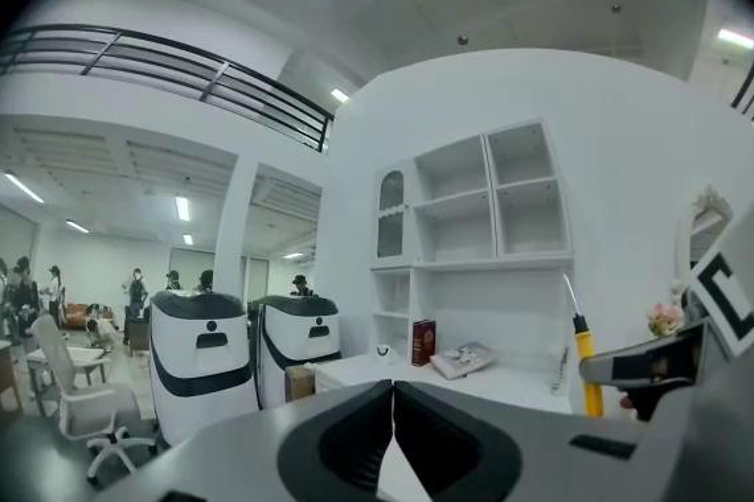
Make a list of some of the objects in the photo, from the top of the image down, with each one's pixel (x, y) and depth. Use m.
1. white shelf cabinet: [472, 234]; 1.051 m
2. dark red book: [425, 330]; 1.000 m
3. white mug: [385, 354]; 0.949 m
4. white book: [470, 357]; 0.863 m
5. brown cardboard box: [299, 381]; 0.918 m

